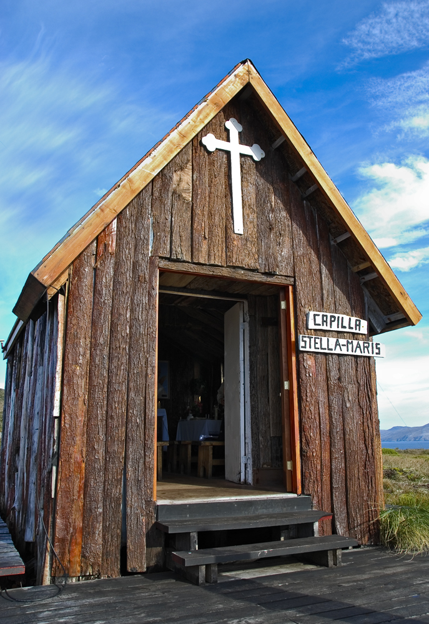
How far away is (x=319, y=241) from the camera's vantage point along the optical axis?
606 cm

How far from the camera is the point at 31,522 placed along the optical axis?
4.88 metres

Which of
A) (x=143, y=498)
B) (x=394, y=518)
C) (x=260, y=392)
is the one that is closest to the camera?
(x=143, y=498)

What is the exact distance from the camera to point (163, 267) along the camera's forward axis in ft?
17.1

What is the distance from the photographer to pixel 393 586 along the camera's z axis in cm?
400

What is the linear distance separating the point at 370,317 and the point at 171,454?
467 cm

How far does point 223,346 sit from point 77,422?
198 inches

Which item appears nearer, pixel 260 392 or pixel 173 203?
pixel 173 203

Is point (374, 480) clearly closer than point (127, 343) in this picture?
No

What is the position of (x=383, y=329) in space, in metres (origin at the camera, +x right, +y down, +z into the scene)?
(2.16, 0.23, 6.43)

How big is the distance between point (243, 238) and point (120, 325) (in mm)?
1757

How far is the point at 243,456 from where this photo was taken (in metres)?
6.41

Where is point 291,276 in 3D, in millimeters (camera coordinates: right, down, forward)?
(901, -418, 5824)

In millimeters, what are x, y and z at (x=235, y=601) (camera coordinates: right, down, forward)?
(155, 2112, 3652)

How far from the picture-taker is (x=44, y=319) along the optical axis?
556 centimetres

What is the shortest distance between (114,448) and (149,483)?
1.53ft

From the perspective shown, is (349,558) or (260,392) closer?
(349,558)

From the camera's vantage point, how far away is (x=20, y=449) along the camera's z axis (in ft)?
21.4

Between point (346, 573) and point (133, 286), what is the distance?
10.8ft

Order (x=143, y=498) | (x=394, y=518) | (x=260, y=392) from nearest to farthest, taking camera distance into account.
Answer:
(x=143, y=498) → (x=394, y=518) → (x=260, y=392)

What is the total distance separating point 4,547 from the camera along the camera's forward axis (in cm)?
481

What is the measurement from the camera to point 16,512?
6086mm

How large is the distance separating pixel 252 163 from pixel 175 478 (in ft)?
15.2
